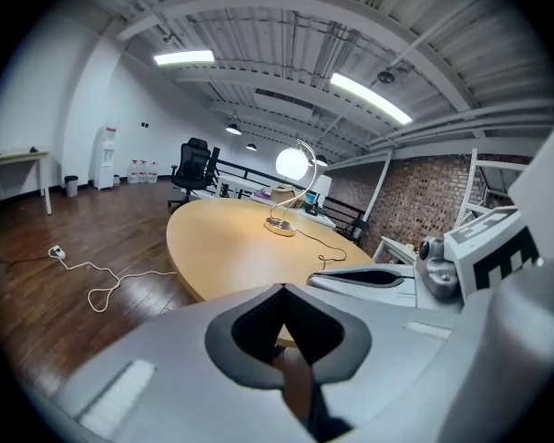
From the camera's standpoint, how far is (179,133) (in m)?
3.18

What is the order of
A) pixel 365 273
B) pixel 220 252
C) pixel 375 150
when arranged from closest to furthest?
1. pixel 365 273
2. pixel 220 252
3. pixel 375 150

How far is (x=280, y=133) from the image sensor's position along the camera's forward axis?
185.26 inches

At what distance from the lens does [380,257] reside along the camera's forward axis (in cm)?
217.4

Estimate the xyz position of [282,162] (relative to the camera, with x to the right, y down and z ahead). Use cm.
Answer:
(2.2, -23.1, 51.2)

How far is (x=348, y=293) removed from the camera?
0.336ft

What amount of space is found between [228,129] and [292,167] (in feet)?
14.83

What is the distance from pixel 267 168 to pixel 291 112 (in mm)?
2516

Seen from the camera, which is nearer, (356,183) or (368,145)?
(368,145)

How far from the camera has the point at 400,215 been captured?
197.5 centimetres

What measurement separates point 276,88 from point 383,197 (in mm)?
3204

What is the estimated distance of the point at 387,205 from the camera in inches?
91.97

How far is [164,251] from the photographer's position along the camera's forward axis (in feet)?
3.83

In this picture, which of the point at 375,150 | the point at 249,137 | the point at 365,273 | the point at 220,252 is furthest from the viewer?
the point at 249,137

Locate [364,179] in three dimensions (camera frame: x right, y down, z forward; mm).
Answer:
(2456, -1191, 3375)

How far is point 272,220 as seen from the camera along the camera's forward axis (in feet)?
2.18

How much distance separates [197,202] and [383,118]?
11.743 ft

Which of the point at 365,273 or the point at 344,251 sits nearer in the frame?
the point at 365,273

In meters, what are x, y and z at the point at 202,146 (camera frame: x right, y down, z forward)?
(-1.298, -1.293, 2.043)

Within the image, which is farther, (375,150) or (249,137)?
(249,137)

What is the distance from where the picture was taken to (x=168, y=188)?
2.82m

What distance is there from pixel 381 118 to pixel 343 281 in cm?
364.2

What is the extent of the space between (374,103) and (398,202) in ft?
5.94
